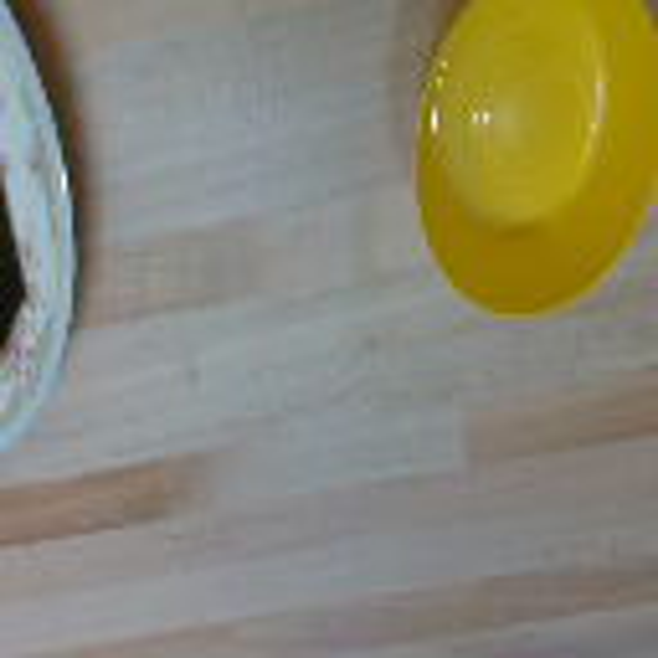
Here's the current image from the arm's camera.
Q: Does the yellow bowl at (537, 151) fall at a range of less than 20 cm from the camera? Answer yes or no.
A: no
Q: What's the distance from my viewpoint to the plate at (33, 269), in centimetres? Leave out the unit.
A: 33.5
Q: Estimate depth: the spot at (634, 506). (in centimetres) Leave out the unit.
A: 37.7
Q: Is the spot at (115, 465) or the spot at (203, 48) the nearer one?
A: spot at (203, 48)
Q: Which is at less depth: the spot at (619, 516) or the spot at (475, 213)?
A: spot at (475, 213)
Q: How far apart are the plate at (33, 269) and the yellow bowl at (537, 151) in real space, point to point, in centimetres? Leave out the unit.
A: 26.3
Q: Depth of the spot at (285, 161) from the viewer, in centimetres? Leave out the unit.
A: 32.3
Q: Based on this photo, what's the distance between the spot at (285, 161) and the spot at (619, 516), in centimetres? Leave out the unit.
A: 25.0
